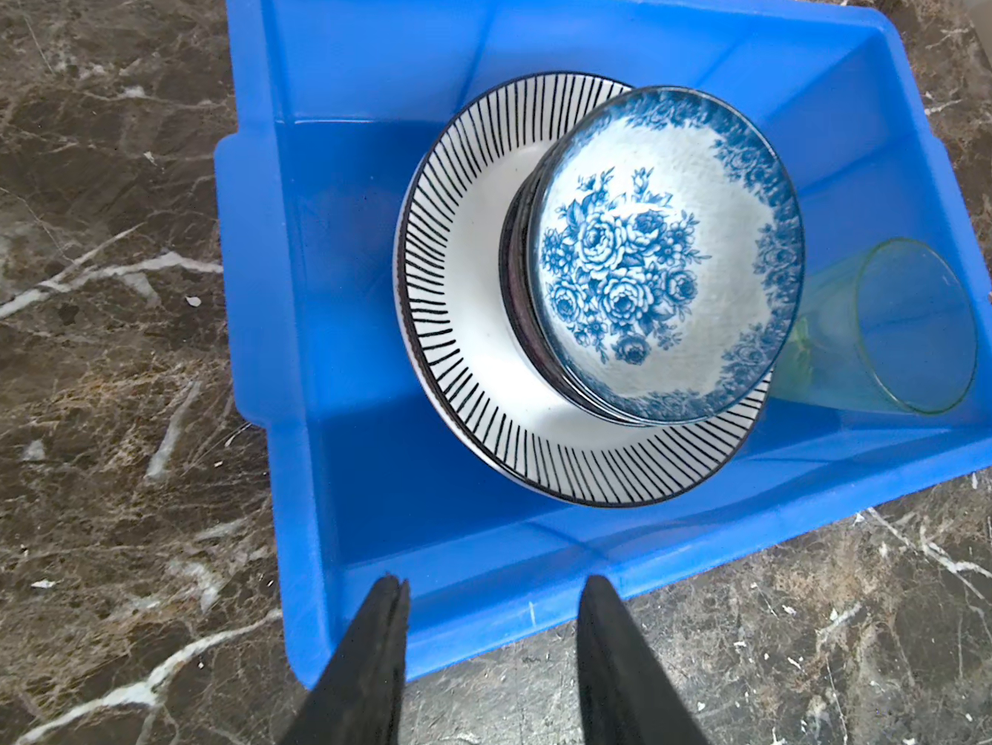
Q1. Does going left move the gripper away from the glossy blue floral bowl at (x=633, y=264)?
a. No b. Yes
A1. b.

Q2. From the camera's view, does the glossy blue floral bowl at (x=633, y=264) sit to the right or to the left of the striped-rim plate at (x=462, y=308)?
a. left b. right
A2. b.

